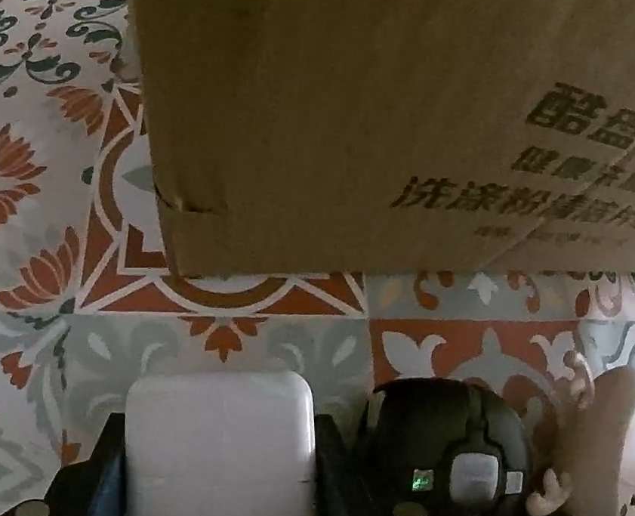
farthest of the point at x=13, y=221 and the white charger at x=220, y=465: The point at x=13, y=221.
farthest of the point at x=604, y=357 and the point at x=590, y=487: The point at x=604, y=357.
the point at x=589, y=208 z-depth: 0.117 m.
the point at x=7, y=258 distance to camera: 0.128 m.
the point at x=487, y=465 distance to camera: 0.108 m.
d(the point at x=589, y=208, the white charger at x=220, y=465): 0.118 m.
